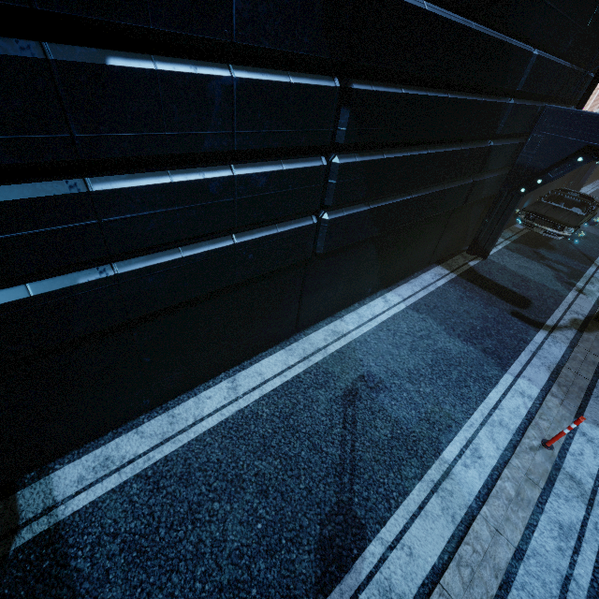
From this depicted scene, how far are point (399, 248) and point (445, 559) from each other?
6447 mm

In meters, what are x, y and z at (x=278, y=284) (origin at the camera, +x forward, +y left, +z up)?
(5.64, 0.40, 0.27)

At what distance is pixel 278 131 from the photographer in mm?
3650

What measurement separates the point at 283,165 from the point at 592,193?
29.2 m

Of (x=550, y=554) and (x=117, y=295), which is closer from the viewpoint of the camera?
(x=117, y=295)

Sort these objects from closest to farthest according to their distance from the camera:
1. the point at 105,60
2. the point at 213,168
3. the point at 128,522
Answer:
1. the point at 105,60
2. the point at 213,168
3. the point at 128,522

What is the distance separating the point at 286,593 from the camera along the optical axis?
12.1 ft

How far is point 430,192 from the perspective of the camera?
7121mm

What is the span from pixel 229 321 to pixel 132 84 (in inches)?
140

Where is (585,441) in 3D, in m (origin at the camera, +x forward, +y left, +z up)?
(5.89, -5.62, -2.79)

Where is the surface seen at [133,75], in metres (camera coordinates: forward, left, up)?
(2.50, 1.39, 1.87)

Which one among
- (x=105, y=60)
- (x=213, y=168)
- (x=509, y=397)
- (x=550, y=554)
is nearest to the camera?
(x=105, y=60)

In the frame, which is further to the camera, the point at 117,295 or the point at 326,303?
the point at 326,303

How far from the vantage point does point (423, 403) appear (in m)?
6.09

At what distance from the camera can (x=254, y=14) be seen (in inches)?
111

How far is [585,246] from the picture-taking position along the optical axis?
13.8m

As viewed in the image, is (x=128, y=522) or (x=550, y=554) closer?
(x=128, y=522)

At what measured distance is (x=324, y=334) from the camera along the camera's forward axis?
23.9 feet

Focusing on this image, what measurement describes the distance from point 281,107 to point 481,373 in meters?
6.85

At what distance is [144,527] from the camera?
402 centimetres

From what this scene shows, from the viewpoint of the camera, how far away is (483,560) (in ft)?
13.7

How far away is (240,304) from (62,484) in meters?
3.60

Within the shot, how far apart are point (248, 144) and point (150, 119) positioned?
1.09 m
